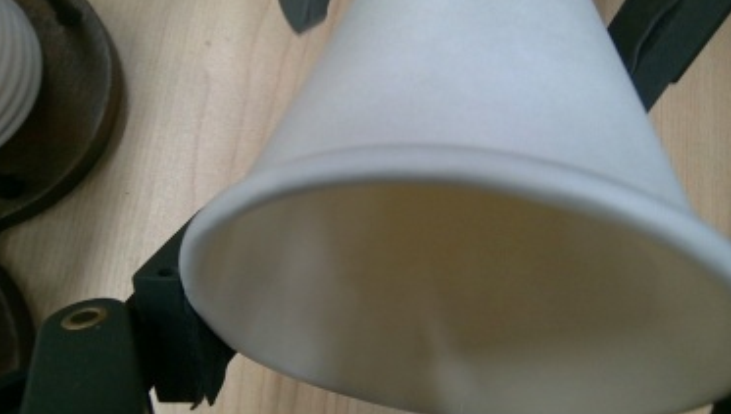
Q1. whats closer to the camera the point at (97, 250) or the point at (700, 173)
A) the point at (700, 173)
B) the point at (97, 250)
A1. B)

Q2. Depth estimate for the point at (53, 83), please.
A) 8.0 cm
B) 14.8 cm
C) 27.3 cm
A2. B)

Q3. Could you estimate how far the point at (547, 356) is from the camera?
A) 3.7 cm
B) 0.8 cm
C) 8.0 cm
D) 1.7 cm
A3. C)

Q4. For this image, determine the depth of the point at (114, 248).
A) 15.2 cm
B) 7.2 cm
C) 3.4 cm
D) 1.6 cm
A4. A)

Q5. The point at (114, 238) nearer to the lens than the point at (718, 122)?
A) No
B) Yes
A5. B)

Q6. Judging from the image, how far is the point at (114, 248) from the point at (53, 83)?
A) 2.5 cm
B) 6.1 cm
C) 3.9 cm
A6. B)

